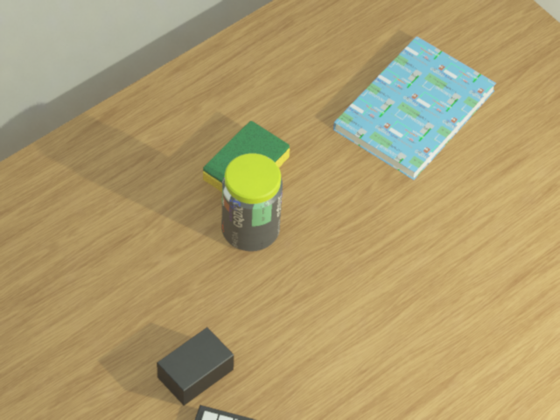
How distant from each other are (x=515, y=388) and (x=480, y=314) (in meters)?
0.113

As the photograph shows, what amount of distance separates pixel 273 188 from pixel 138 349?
261 millimetres

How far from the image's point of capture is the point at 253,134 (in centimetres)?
241.8

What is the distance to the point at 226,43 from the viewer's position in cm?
254.1

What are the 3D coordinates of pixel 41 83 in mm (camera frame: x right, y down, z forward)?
(-325, -172, 2463)

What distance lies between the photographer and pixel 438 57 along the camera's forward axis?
2.518 m

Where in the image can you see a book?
(414, 108)

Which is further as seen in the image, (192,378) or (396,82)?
(396,82)

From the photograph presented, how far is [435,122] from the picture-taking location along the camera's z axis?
2.452 metres

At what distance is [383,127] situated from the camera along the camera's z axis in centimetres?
244.4

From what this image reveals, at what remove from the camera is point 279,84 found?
250.3 cm

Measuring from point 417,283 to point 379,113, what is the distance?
0.874 feet

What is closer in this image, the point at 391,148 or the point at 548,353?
the point at 548,353

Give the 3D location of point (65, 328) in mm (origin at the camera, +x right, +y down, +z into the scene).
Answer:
(-269, 149, 2266)

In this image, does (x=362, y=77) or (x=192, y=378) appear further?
(x=362, y=77)

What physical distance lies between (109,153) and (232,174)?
0.236 meters

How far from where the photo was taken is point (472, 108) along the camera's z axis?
2.468 meters

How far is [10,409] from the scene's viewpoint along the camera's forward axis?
2.198 meters

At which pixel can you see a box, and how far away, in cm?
[195, 366], 219.7 cm
